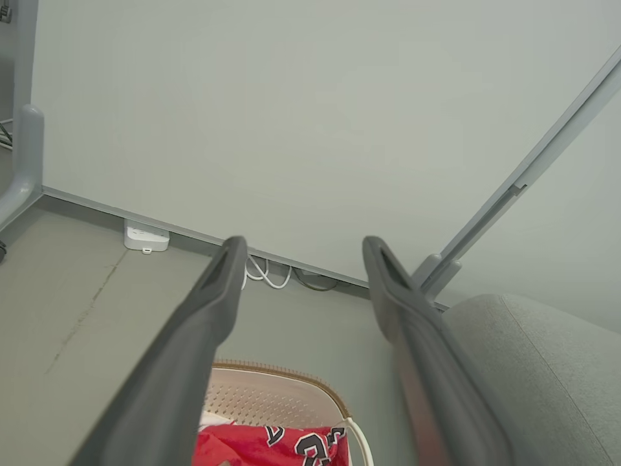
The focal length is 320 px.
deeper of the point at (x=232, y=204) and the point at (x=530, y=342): The point at (x=232, y=204).
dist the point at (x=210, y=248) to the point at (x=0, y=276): 41 cm.
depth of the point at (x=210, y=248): 84 cm.
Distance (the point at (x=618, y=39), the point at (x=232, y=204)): 85 cm.
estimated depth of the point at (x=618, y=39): 56 cm.
